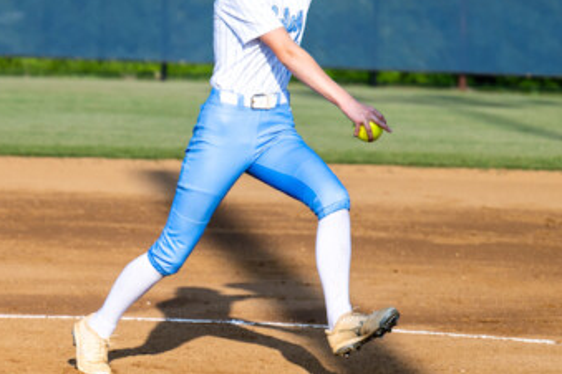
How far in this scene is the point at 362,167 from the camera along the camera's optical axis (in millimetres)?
34881

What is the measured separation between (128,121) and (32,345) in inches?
1040

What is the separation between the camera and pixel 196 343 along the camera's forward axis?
661 inches

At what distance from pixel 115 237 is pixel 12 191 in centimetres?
519

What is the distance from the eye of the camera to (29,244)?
23945mm

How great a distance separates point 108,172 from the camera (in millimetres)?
32592

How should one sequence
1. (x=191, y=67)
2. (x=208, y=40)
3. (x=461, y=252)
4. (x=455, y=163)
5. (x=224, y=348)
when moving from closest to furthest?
1. (x=224, y=348)
2. (x=461, y=252)
3. (x=455, y=163)
4. (x=208, y=40)
5. (x=191, y=67)

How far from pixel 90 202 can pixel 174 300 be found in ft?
29.1

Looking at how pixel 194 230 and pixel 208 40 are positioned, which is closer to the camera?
pixel 194 230

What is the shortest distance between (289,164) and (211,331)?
12.0 feet

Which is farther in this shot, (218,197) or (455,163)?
(455,163)

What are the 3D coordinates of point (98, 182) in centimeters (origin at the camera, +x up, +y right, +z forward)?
(4, -174, 3105)

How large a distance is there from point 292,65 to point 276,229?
503 inches

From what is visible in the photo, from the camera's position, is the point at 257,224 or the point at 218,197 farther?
the point at 257,224

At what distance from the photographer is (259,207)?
28.7m

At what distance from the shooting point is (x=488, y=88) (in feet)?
201

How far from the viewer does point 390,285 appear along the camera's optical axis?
827 inches

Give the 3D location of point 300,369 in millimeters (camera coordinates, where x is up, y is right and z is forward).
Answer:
(-874, 95, 15575)

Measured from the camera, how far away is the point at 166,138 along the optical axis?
38367 millimetres

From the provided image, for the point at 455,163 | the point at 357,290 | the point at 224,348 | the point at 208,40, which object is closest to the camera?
the point at 224,348

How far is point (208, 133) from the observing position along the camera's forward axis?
552 inches

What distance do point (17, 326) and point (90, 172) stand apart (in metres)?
15.0

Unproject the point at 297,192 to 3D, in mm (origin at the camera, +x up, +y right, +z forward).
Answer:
(-25, 72, 14160)
